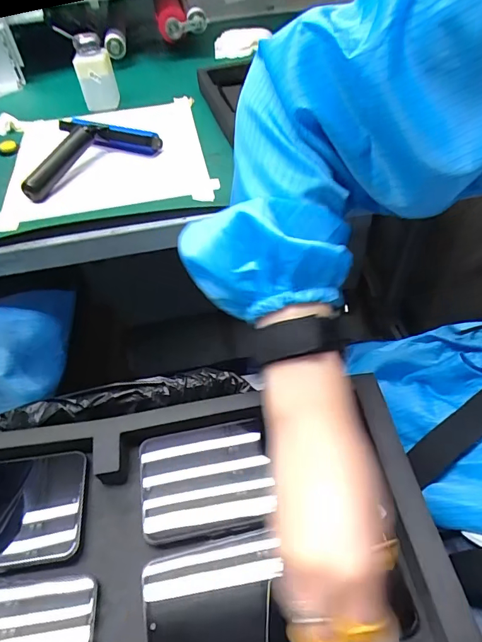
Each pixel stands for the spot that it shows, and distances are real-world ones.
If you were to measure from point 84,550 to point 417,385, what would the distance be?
336 millimetres

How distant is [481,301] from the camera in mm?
1041

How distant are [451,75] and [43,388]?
1.814 ft

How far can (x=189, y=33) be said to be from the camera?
1.043m

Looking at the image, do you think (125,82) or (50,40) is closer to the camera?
(50,40)

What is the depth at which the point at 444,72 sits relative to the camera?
0.730 feet

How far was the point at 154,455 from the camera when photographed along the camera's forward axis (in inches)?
16.10

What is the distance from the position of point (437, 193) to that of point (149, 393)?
1.141 ft

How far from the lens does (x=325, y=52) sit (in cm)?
24.0

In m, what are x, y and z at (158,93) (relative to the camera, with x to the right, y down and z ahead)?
(-0.174, -0.483, 0.892)

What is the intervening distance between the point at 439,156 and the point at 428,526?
0.230m

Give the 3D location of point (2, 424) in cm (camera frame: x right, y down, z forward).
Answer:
(-26.1, 11.3, 46.1)

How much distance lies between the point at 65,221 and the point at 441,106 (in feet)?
1.381

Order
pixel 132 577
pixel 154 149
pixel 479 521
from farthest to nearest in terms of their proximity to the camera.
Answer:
1. pixel 154 149
2. pixel 479 521
3. pixel 132 577

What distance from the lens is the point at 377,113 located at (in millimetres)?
245

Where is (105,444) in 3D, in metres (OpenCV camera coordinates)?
(-0.103, 0.094, 0.320)

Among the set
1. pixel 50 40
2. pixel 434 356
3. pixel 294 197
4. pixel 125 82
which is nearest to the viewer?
pixel 294 197

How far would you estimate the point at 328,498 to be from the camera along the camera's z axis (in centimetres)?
22.0

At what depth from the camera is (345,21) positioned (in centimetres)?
24.0

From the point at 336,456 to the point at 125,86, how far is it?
964 mm

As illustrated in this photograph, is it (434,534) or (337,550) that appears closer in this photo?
(337,550)

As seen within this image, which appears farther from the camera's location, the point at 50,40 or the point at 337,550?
the point at 50,40

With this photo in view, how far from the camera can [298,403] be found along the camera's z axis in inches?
9.49
